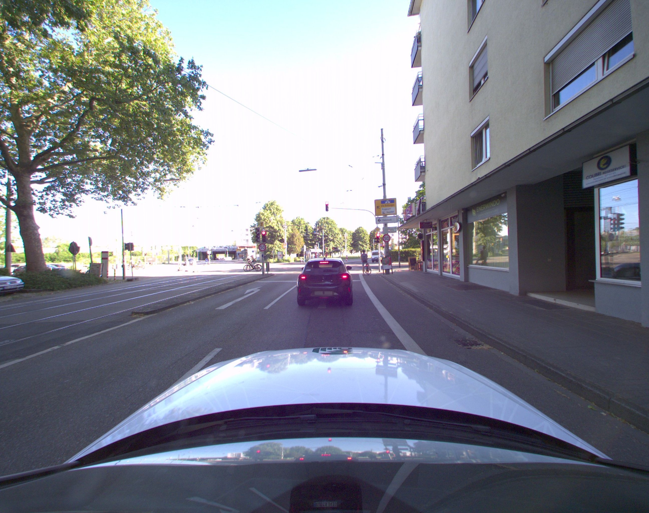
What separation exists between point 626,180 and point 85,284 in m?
23.1

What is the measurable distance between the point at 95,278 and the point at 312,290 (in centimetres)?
1704

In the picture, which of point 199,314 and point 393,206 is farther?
point 393,206

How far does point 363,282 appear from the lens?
12988 millimetres

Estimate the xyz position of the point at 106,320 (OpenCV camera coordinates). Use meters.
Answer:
(-5.41, 1.57, 5.90)

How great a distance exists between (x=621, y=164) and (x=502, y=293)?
166 inches

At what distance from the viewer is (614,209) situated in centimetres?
453

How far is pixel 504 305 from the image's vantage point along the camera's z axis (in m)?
6.03

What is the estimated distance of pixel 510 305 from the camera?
5.92 meters

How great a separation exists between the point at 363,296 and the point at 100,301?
9.60 m

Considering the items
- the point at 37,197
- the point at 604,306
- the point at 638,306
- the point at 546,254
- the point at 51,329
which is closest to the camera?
the point at 638,306

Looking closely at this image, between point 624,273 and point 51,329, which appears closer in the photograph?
point 624,273

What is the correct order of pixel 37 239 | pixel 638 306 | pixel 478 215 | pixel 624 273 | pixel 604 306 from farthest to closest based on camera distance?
1. pixel 37 239
2. pixel 478 215
3. pixel 604 306
4. pixel 624 273
5. pixel 638 306

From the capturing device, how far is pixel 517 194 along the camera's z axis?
7031mm

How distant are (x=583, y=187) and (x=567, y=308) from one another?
2571 millimetres

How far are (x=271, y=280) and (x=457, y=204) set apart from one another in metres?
10.9

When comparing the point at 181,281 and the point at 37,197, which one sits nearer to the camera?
the point at 181,281

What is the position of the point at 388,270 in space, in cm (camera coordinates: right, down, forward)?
(526, 136, 2132)

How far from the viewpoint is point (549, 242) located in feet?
22.8

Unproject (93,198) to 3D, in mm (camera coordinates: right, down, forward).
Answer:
(-22161, -5238, 22825)

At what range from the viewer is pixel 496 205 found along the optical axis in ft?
27.2

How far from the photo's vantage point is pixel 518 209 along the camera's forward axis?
7.02m

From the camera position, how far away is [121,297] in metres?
9.63
